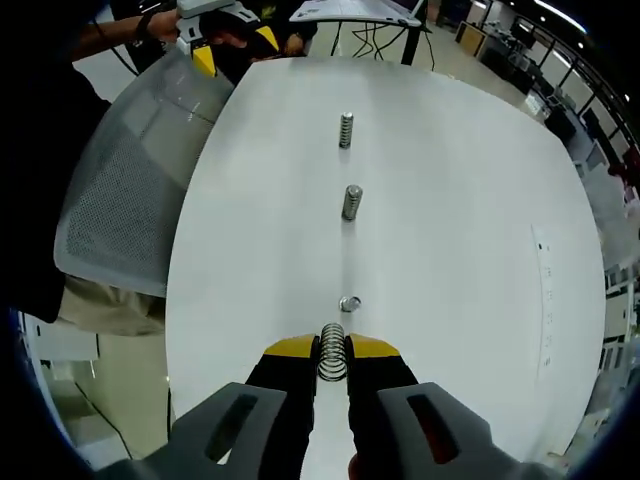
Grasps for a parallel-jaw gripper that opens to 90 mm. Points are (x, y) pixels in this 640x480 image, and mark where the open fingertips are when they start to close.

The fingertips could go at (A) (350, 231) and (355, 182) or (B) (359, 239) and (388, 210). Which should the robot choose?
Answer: A

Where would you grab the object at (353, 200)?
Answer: [[328, 195], [374, 214]]

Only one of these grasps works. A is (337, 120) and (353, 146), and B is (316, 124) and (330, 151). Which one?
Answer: A

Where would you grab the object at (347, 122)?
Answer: [[334, 125], [359, 139]]

